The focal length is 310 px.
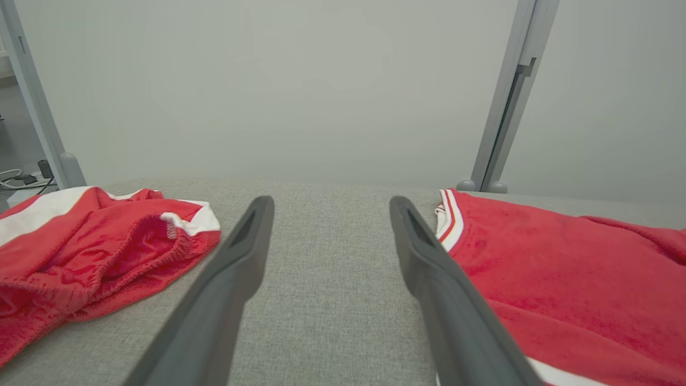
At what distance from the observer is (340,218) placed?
0.320 meters

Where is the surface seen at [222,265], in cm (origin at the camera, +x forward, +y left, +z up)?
(7.6, 3.0, -1.8)

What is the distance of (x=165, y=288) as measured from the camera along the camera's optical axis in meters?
0.227

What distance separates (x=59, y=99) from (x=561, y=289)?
0.945 meters

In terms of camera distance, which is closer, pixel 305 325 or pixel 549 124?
pixel 305 325

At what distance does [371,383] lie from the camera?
0.172 metres

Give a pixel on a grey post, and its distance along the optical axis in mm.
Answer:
(515, 81), 581 mm

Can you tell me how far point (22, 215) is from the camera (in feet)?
0.808

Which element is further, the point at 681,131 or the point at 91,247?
the point at 681,131

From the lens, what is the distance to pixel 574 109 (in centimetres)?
58.5

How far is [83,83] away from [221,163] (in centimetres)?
33.3

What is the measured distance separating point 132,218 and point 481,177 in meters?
0.651

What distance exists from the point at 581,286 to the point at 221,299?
0.809 ft

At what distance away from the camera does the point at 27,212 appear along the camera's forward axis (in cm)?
25.2

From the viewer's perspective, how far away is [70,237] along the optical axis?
231 millimetres

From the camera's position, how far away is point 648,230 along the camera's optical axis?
235 mm

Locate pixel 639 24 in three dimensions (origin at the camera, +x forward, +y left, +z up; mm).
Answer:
(501, -522, 296)

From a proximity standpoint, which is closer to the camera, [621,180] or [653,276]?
[653,276]
